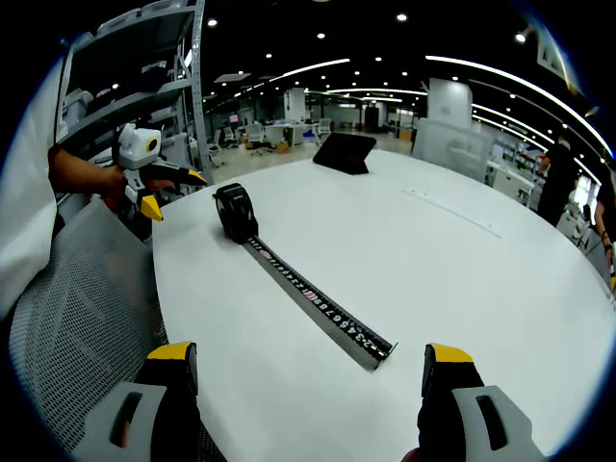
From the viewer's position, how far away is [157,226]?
0.383 meters

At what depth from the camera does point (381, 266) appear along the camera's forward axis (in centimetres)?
26.1

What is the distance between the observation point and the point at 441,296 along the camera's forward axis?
0.212m

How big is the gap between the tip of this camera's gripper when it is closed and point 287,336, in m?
0.070

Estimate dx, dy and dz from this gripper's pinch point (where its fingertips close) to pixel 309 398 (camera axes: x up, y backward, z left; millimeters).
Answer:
(-66, -8, 5)

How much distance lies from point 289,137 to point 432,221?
4822mm

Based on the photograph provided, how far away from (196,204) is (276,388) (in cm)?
47.2

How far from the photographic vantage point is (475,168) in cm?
78.2

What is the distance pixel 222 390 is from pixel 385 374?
0.477ft

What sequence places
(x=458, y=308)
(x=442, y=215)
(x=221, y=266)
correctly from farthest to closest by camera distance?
(x=442, y=215) > (x=221, y=266) > (x=458, y=308)

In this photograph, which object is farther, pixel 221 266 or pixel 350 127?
pixel 350 127

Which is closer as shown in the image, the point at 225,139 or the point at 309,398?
the point at 309,398

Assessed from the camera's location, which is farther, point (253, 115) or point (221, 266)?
point (253, 115)

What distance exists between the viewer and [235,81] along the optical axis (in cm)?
417.0

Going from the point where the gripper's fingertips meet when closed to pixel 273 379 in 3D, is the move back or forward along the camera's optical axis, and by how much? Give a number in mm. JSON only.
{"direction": "forward", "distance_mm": 22}

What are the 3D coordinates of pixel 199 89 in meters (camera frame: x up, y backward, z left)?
(0.765, -0.668, 0.545)

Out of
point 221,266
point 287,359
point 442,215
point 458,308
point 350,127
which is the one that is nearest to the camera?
point 287,359

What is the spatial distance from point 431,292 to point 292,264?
18.7cm

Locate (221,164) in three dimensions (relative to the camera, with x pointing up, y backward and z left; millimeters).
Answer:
(1646, -3655, 1817)

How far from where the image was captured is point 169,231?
1.179 ft

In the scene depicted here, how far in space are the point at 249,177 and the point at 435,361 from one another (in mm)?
636

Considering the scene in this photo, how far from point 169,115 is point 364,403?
2472 mm

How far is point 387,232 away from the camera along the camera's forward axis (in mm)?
326

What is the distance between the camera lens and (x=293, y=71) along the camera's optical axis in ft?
13.589

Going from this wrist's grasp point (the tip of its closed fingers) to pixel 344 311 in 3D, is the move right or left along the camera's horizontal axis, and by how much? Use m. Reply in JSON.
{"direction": "right", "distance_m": 0.029}

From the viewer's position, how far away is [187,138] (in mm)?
980

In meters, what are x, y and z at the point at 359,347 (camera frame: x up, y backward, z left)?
(-0.091, -0.160, -0.043)
